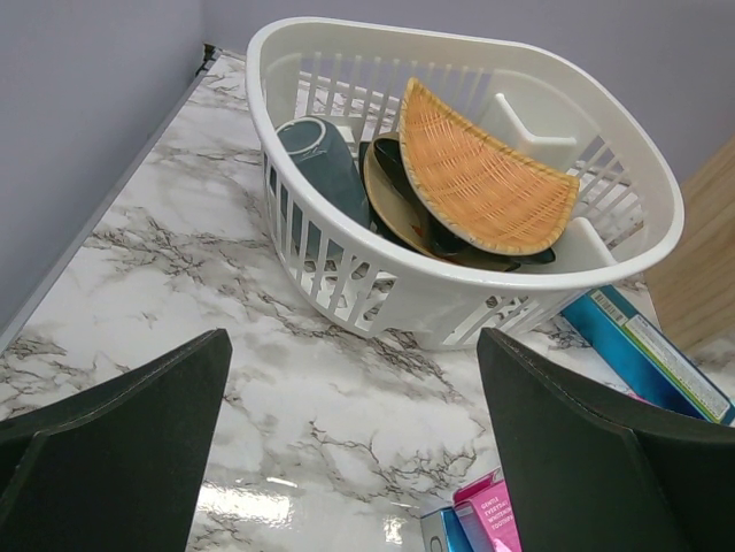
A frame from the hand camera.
If the orange woven wedge were pushed to the right in the image, would it end up nearer the photo's centre? Answer: no
If the camera were rotated 180 degrees about its viewing axis, would the orange woven wedge appear to the left of the gripper? Answer: yes
